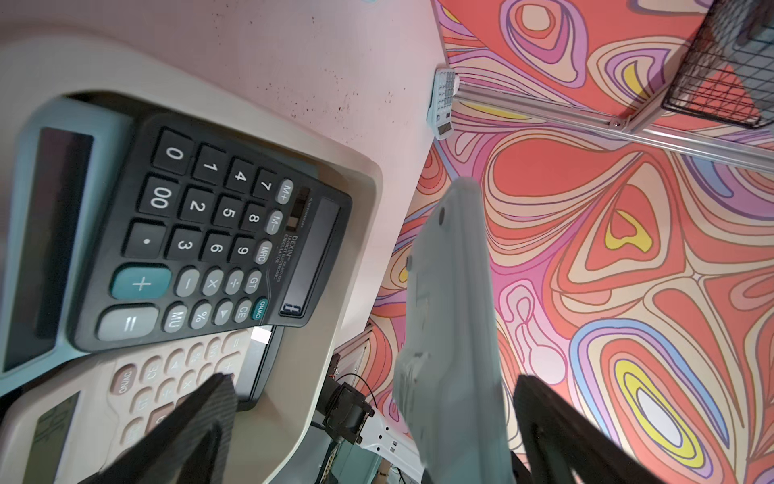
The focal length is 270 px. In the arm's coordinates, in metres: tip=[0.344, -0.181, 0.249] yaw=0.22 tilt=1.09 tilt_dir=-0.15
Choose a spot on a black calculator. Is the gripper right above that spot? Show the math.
Black calculator: at (219, 240)
Where the gripper would land: (164, 247)
Offset right in the image ≈ 0.022 m
Offset up in the image ≈ -0.014 m (as if seen from straight overhead; perspective puts the point's pixel above the landing spot)
Image right, in the arm's axes = (cos(yaw), sin(yaw)) = (cos(0.22), sin(0.22)) = (0.976, 0.218)
Image up, in the arm's axes = (-sin(yaw), cos(yaw)) = (-0.218, 0.976)
Move = offset right · image right + offset up · image up = 0.022 · (0.976, 0.218) + (-0.014) · (-0.218, 0.976) = (0.025, -0.009) m
New position = tip + move = (0.344, -0.181) + (0.025, -0.009) = (0.369, -0.190) m
Distance to move = √(0.025² + (-0.009)²) = 0.027 m
Lined up (within 0.02 m)? 0.027 ≥ 0.02, so no
